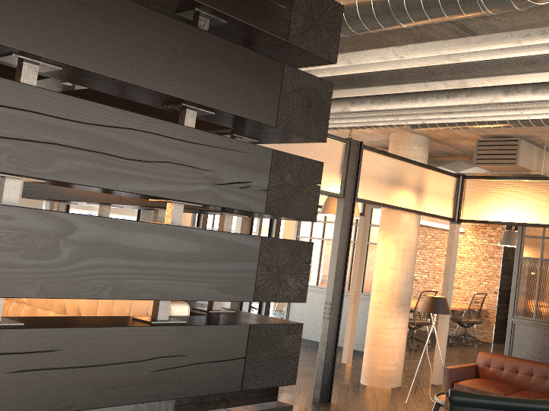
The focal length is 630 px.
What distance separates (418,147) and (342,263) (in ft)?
6.23

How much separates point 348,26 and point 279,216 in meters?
1.19

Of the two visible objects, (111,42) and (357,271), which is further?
(357,271)

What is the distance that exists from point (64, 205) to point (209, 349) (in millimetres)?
2319

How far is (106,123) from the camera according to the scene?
255 centimetres

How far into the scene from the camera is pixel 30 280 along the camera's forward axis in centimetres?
242

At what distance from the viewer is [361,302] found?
10.5m

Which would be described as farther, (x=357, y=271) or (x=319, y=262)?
(x=319, y=262)

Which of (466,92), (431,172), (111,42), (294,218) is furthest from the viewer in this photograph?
(431,172)

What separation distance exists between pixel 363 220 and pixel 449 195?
1.66 meters

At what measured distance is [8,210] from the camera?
2.38 m

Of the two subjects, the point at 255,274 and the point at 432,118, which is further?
the point at 432,118

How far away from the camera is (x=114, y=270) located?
8.46 feet

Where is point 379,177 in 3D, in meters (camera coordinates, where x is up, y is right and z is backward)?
(0.32, 1.11, -7.09)

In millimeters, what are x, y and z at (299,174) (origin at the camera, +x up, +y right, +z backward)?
(146, 114, -3068)

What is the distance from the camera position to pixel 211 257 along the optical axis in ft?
9.21

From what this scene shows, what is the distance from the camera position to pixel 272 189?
2.98 m

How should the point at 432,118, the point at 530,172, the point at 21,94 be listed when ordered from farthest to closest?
the point at 530,172
the point at 432,118
the point at 21,94

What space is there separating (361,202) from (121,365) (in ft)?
14.9

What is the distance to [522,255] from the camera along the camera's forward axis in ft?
27.1

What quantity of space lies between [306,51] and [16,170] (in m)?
1.29

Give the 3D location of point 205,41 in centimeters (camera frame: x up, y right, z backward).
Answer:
(64, -25, -277)

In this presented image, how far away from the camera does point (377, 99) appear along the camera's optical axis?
496cm
